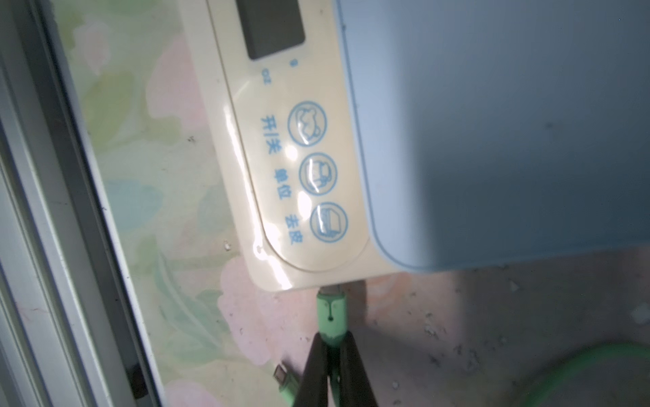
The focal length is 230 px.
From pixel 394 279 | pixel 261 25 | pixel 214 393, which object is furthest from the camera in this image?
pixel 214 393

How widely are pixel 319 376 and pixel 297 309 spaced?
0.034 metres

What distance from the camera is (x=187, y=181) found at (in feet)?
0.326

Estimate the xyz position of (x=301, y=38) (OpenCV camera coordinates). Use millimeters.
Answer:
(-8, -47, 67)

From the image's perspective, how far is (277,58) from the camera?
0.068 meters

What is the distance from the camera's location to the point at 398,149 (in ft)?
0.197

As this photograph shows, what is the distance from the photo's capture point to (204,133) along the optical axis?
9.5 cm

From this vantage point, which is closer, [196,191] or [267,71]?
[267,71]

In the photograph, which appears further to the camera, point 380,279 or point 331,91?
point 380,279

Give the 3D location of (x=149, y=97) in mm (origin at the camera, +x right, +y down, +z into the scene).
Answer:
(-75, -44, 96)

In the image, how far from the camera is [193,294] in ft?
0.352

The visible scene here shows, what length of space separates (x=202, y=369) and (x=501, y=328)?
136 millimetres

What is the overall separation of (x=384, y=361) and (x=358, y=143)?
0.087 metres

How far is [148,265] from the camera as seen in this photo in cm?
10.9

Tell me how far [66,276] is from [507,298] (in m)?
0.206

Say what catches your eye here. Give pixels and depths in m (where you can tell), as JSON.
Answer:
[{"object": "electronic scale", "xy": [281, 183], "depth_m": 0.073}, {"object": "green cable plug", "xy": [331, 310]}]

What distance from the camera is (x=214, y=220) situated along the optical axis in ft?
0.329

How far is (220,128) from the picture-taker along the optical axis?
75 millimetres
